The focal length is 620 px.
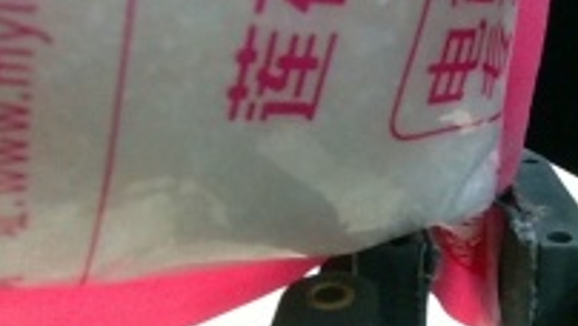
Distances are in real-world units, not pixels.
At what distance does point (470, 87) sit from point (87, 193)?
4.3cm

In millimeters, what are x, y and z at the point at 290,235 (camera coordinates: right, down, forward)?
(1, 9, 76)

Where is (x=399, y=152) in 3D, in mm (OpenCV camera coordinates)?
(13, -1, 73)

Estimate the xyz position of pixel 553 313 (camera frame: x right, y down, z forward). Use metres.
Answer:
(0.033, 0.019, 0.074)

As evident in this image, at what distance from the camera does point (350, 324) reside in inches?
2.66

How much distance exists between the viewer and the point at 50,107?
0.191 feet

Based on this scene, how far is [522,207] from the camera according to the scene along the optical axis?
0.082 meters

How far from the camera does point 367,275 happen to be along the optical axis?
79 millimetres

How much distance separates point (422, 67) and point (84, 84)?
3.4 cm

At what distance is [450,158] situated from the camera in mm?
76

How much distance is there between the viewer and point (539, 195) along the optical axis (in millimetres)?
86

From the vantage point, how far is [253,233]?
0.074m

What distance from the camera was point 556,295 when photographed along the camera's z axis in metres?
0.073

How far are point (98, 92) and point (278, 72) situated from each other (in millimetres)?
16

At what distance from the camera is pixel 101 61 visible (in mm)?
57
